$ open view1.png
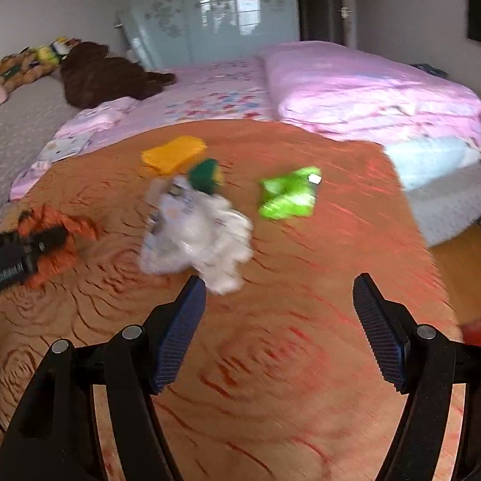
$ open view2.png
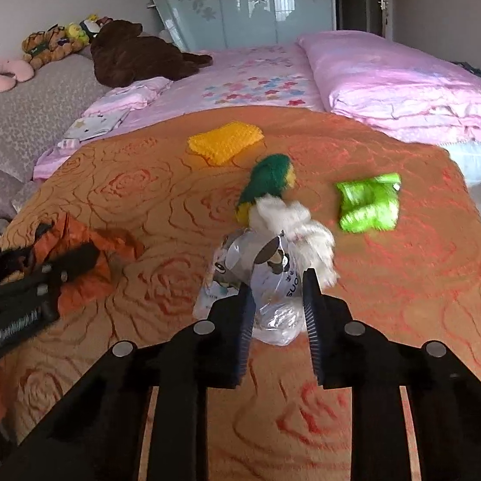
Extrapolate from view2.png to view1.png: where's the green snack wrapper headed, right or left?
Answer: Left.
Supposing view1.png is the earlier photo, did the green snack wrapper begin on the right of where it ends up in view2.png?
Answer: No.
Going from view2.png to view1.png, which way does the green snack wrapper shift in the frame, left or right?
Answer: Left.
